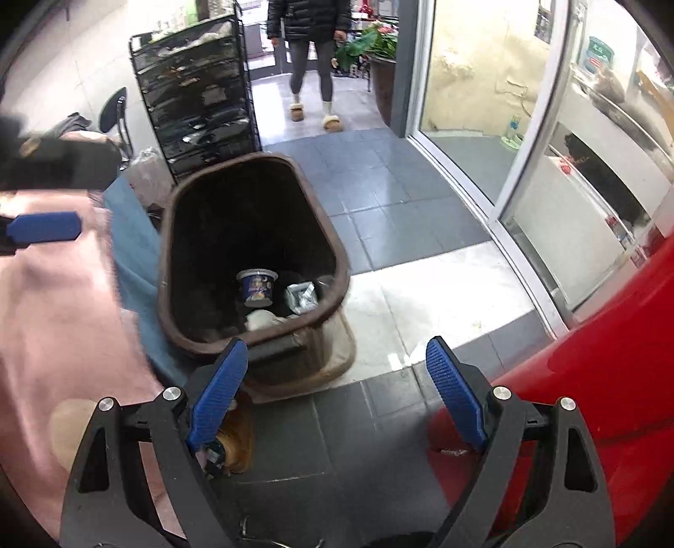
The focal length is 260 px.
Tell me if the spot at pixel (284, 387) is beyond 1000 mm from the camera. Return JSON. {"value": false}
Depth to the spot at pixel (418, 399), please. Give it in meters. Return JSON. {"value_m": 0.641}
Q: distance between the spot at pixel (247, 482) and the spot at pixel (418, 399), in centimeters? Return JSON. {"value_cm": 53.5}
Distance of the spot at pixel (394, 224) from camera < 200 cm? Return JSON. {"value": true}
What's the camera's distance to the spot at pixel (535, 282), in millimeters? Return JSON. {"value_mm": 774}
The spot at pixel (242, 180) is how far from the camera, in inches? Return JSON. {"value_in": 15.2}
